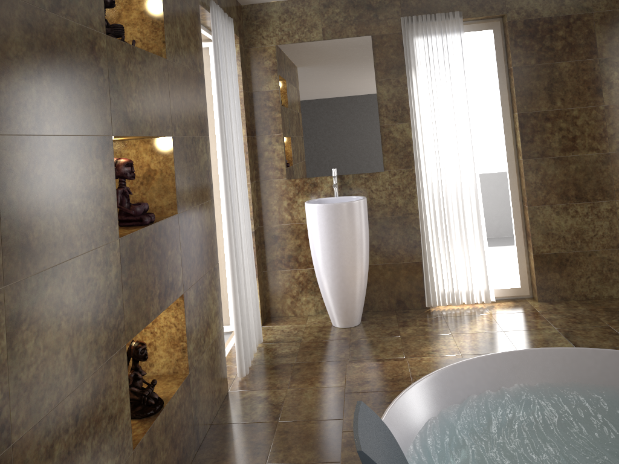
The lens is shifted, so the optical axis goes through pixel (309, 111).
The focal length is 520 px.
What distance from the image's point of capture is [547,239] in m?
3.93

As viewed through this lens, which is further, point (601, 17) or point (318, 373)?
point (601, 17)

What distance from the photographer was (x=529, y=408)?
7.63 ft

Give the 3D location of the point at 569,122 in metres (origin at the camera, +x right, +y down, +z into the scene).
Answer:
(1.97, 0.08, 3.96)

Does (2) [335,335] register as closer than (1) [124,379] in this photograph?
No

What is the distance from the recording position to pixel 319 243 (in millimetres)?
3699

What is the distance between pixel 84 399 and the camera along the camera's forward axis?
59.3 inches

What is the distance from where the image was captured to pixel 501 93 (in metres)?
4.12

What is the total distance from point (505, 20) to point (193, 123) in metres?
2.65

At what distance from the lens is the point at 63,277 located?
4.79 ft

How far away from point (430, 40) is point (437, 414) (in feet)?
8.50

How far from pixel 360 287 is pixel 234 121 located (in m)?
1.49

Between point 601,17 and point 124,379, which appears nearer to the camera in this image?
point 124,379

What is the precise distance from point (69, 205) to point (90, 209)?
124mm

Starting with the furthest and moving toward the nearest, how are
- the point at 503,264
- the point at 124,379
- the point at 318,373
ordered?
the point at 503,264
the point at 318,373
the point at 124,379

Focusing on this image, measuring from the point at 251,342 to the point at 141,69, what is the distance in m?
2.01

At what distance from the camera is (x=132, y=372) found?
6.65 ft

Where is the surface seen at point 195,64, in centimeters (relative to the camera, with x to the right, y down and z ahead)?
(-62, -26, 286)

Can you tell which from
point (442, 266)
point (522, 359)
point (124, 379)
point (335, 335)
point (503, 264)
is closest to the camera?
point (124, 379)

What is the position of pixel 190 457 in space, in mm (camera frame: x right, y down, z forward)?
(-517, 1498, 2262)

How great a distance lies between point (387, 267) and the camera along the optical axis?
404cm

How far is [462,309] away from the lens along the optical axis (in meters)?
3.90

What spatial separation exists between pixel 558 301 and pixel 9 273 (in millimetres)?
3827
